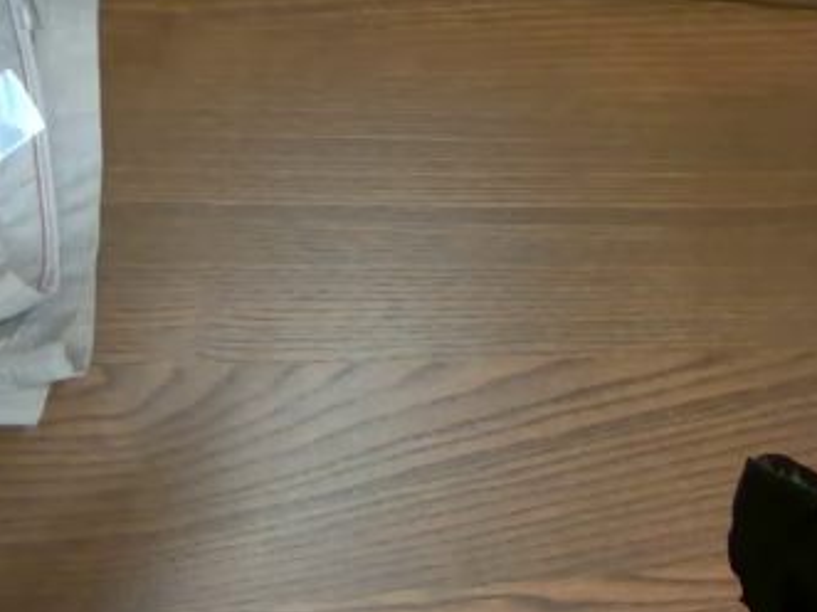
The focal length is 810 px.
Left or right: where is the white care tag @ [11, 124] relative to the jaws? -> Hmm, left.
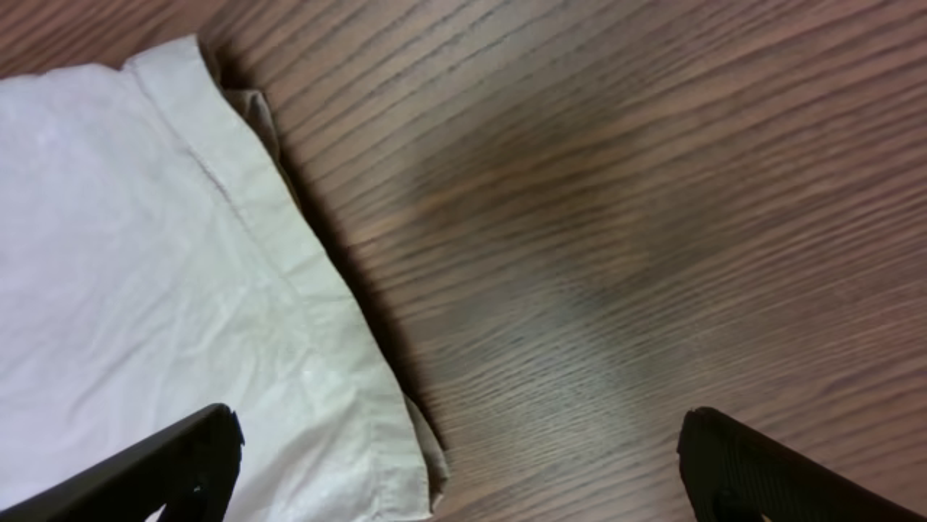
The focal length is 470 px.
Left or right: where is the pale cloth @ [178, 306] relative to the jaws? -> Hmm, left.
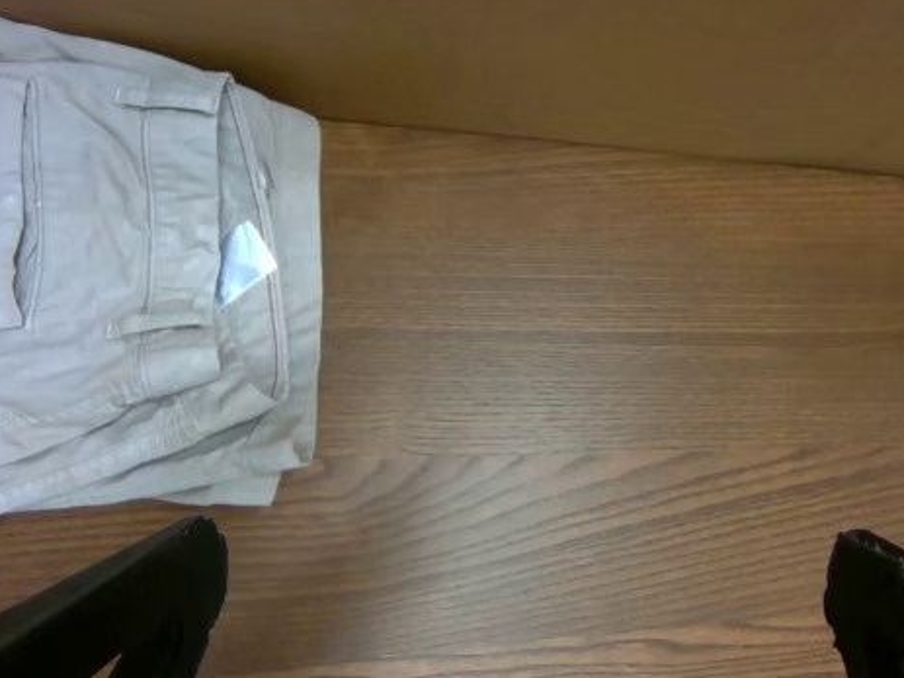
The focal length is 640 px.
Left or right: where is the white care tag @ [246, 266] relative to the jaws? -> Hmm, left.
